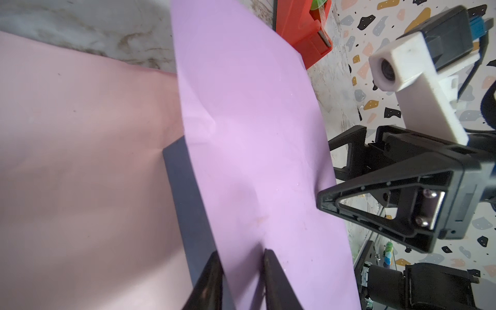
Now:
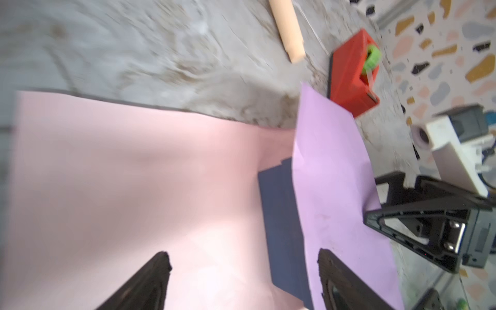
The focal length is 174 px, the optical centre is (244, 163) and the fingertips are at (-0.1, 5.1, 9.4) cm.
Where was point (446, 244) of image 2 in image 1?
[418, 219]
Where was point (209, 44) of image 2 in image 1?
out of view
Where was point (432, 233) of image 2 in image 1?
[401, 206]
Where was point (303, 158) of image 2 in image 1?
[213, 119]
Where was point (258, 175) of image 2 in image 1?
[163, 156]
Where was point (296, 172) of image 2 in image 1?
[199, 147]
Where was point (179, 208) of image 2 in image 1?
out of view
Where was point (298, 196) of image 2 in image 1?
[203, 189]
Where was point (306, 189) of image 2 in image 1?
[221, 174]
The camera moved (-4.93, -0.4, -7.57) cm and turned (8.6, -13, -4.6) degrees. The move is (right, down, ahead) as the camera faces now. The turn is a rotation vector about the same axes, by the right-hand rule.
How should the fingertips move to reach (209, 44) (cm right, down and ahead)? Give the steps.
Same point in image 1: out of view, so can't triangulate
Depth: about 22.9 cm
Right of the camera: about -4.6 cm
Down from the camera: about -14.7 cm
From the fingertips = (right, down, depth) - fingertips = (-4.6, -14.7, 22.9) - (-0.1, 5.1, 9.4) = (-4.5, -19.8, 13.5) cm
Is that point where the fingertips would close? no
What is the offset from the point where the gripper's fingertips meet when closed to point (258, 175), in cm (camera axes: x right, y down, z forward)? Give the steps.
Same point in image 1: (163, 156)
Lens distortion: small
Without the rotation = (163, 156) rotated by (-8.6, 13, 4.6) degrees = (207, 177)
Shift in x = 207 - 258 = -51 px
Pixels from centre = 207 - 244 = -37 px
Depth = (focal length * move right - pixels from centre * move ahead) / shift = (174 * (-4.93) - (-37) * (-7.57)) / (-51) = (-857.82 - 280.09) / (-51) = -1137.91 / (-51) = 22.3 cm
Right of the camera = (x - centre x) * depth / focal length = (258 - 244) * 22.3 / 174 = 1.8 cm
Down from the camera = (y - centre y) * depth / focal length = (175 - 163) * 22.3 / 174 = 1.5 cm
From the fingertips = (right, down, depth) - fingertips = (1.8, 1.5, 22.3) - (-0.1, 5.1, 9.4) = (1.9, -3.6, 12.9) cm
Is that point where the fingertips would close? no
